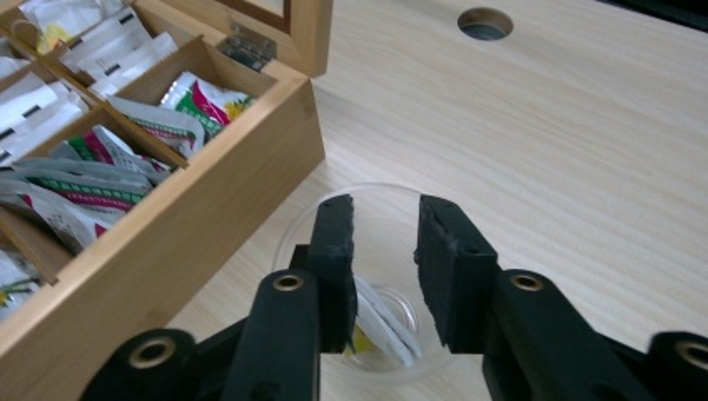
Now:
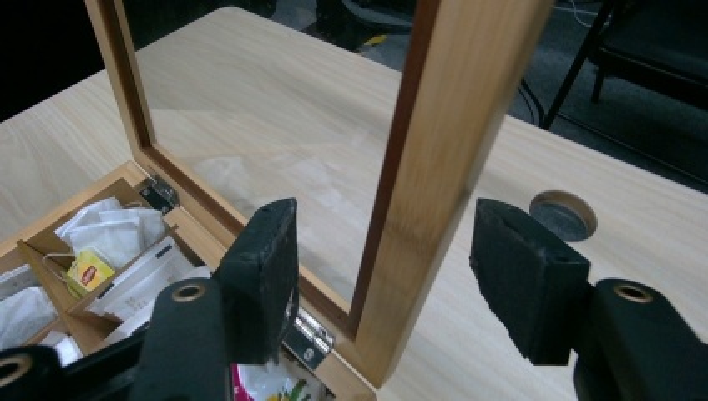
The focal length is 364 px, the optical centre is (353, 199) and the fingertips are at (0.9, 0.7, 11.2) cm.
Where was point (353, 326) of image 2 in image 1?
[286, 20]
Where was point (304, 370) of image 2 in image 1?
[253, 73]
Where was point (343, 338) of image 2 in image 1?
[280, 34]
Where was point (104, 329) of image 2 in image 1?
[79, 84]
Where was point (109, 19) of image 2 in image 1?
out of view
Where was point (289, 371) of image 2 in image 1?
[241, 91]
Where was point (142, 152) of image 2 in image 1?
out of view
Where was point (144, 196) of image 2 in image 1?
out of view
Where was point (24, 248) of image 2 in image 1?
out of view
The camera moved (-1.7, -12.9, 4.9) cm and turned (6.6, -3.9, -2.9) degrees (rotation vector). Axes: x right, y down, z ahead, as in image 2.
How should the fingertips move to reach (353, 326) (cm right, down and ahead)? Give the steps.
Same point in image 1: (286, 20)
Lens distortion: small
With the camera's turn undone = (286, 20) rotated by (-6.6, 3.9, 2.9) degrees = (321, 68)
Parallax in y = 68 - 326 = -258 px
Pixels from centre = 68 - 199 = -131 px
Depth = (focal length × move down - pixels from centre × move ahead) / parallax = (364 × (-12.9) - (-131) × 4.9) / (-258) = (-4695.6 - (-641.9)) / (-258) = -4053.7 / (-258) = 15.7 cm
Right of the camera = (x - centre x) × depth / focal length = (353 - 353) × 15.7 / 364 = 0.0 cm
Down from the camera = (y - centre y) × depth / focal length = (326 - 199) × 15.7 / 364 = 5.5 cm
Offset = (right, down, depth) - fingertips = (0.0, 5.5, 15.7) - (0.9, 0.7, 11.2) = (-0.9, 4.8, 4.5) cm
Would closing now pinch that exact spot? no
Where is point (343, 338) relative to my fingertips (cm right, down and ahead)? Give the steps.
Same point in image 1: (280, 34)
Lens distortion: small
With the camera's turn undone = (280, 34) rotated by (-6.6, 3.9, 2.9) degrees = (315, 81)
Parallax in y = 81 - 338 = -257 px
Pixels from centre = 81 - 199 = -118 px
Depth = (focal length × move down - pixels from centre × move ahead) / parallax = (364 × (-12.9) - (-118) × 4.9) / (-257) = (-4695.6 - (-578.2)) / (-257) = -4117.4 / (-257) = 16.0 cm
Right of the camera = (x - centre x) × depth / focal length = (343 - 353) × 16.0 / 364 = -0.4 cm
Down from the camera = (y - centre y) × depth / focal length = (338 - 199) × 16.0 / 364 = 6.1 cm
Offset = (right, down, depth) - fingertips = (-0.4, 6.1, 16.0) - (0.9, 0.7, 11.2) = (-1.3, 5.4, 4.8) cm
Would closing now pinch that exact spot? no
